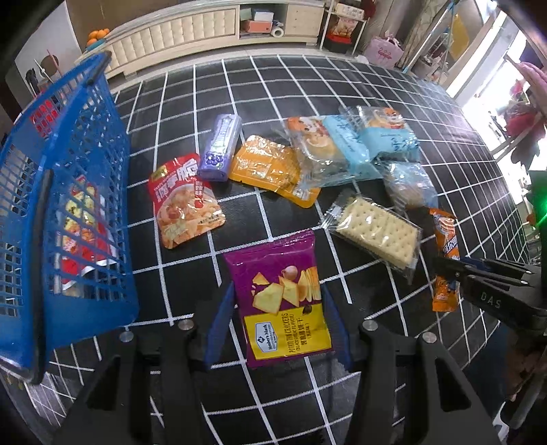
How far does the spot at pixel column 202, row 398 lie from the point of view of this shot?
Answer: 0.126 m
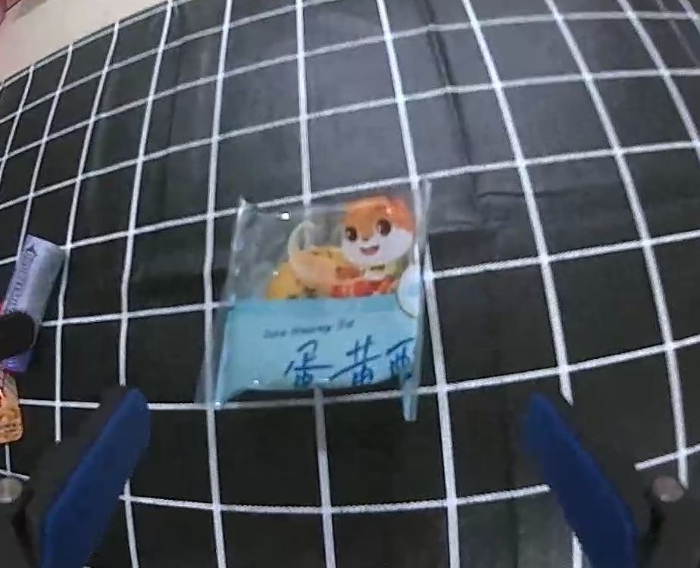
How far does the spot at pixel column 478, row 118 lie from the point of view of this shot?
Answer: 0.196 m
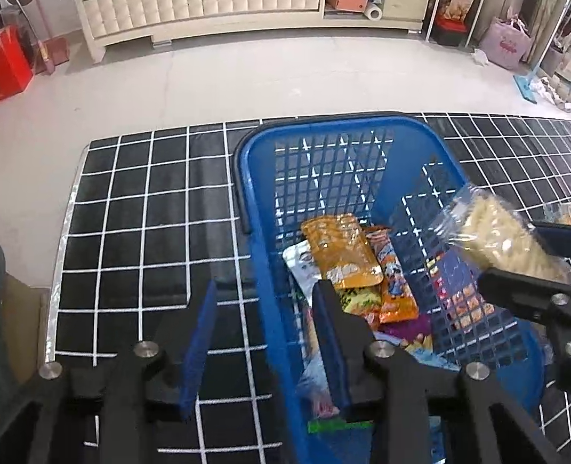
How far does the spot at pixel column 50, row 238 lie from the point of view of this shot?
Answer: 0.789 m
